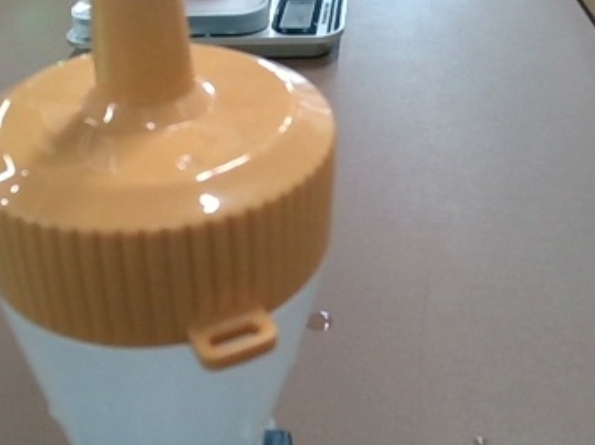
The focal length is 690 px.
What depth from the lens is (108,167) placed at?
7.5cm

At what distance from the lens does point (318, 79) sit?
0.463 metres

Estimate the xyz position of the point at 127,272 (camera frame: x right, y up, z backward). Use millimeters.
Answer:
(-18, -5, -72)

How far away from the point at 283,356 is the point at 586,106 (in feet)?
1.234

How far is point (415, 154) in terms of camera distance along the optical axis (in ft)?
1.255

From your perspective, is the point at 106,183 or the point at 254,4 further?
the point at 254,4

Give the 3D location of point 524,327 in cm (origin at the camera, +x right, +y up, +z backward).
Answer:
(8.7, -4.1, -27.7)

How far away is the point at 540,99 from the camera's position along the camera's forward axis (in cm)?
42.8

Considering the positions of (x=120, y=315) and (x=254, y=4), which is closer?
(x=120, y=315)

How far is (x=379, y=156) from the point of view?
382mm

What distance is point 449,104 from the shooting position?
0.426 m

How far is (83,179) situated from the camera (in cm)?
7.4

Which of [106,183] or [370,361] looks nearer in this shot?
[106,183]

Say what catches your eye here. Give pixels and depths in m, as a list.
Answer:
- orange nozzle cap (150, 218): 0.071 m

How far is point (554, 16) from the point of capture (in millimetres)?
530

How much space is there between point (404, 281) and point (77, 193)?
239 mm

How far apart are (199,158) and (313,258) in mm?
19
